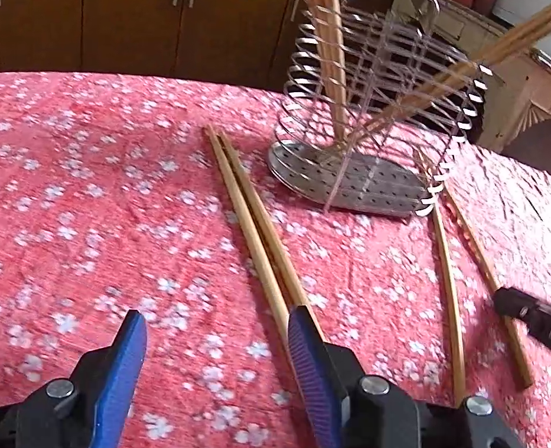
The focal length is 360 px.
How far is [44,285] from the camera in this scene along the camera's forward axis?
0.148 m

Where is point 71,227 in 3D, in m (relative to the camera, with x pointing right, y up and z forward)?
(-0.111, -0.002, 0.177)

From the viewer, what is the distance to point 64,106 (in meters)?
0.254

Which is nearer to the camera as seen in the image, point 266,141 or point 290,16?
point 266,141

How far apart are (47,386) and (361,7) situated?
1486mm

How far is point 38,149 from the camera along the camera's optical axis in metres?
0.212

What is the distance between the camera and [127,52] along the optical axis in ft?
3.895

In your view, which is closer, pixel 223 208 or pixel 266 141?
pixel 223 208

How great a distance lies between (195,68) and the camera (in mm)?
1297

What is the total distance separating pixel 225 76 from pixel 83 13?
611 mm

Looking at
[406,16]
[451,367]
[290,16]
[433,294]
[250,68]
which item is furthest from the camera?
[250,68]

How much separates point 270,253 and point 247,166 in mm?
81

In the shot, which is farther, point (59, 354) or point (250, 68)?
point (250, 68)

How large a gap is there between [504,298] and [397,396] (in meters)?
0.198

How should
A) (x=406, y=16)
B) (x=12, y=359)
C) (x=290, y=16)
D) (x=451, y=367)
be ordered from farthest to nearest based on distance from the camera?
(x=290, y=16) > (x=406, y=16) > (x=451, y=367) > (x=12, y=359)

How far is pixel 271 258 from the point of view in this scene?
0.665 feet

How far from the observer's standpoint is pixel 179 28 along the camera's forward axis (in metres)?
1.161

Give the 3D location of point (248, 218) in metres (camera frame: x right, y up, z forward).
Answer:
(-0.016, 0.003, 0.214)

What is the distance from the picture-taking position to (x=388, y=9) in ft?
3.986

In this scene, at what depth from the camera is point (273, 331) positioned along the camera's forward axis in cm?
17.2

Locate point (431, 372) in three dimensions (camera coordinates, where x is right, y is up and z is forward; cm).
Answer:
(9.0, -8.1, 17.9)

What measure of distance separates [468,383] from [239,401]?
0.450 ft

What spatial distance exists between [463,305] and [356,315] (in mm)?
91
